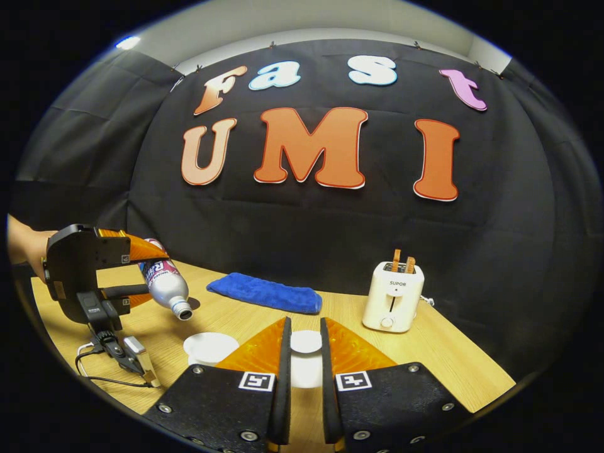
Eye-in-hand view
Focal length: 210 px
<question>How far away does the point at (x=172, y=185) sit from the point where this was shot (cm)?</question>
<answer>78.6 centimeters</answer>
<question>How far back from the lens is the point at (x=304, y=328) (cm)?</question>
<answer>41.4 centimeters</answer>
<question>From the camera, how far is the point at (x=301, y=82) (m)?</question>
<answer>0.622 meters</answer>
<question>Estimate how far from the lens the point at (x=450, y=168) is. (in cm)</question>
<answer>44.1 centimeters</answer>
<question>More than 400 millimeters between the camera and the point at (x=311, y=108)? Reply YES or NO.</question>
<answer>YES</answer>
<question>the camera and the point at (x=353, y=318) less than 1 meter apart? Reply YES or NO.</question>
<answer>YES</answer>
